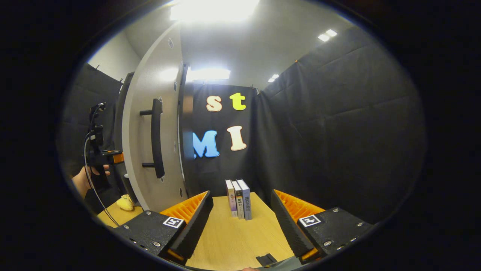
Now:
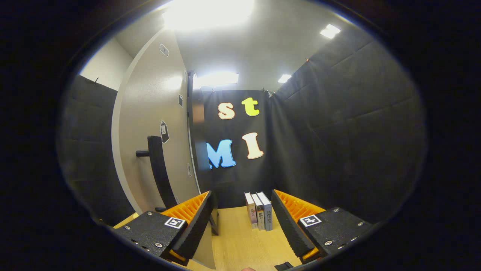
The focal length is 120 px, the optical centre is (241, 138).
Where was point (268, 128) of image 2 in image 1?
[252, 123]
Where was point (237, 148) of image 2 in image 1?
[221, 140]
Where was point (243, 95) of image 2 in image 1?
[232, 90]
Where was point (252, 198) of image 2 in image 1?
[232, 184]
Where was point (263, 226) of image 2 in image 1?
[242, 214]
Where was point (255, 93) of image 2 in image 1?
[243, 89]
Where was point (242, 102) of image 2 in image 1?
[230, 97]
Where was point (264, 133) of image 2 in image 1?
[249, 126]
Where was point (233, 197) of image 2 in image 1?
[215, 185]
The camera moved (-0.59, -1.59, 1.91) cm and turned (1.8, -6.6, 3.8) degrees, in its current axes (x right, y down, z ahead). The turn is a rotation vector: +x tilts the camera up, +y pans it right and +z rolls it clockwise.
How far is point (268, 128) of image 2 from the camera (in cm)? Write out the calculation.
Match in image 1: (252, 123)
Lens distortion: small
Corrected for the turn = (252, 123) rotated by (-1.8, 6.6, -3.8) degrees = (265, 125)
Disparity in x = 265 - 268 = -3 px, too small to triangulate
Depth by eye ≈ 41.5 cm
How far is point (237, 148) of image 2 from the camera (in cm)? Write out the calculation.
Match in image 1: (221, 140)
Lens distortion: small
Corrected for the turn = (221, 140) rotated by (-1.8, 6.6, -3.8) degrees = (235, 145)
Disparity in y = 145 - 148 = -3 px, too small to triangulate
Depth by eye ≈ 38.0 cm
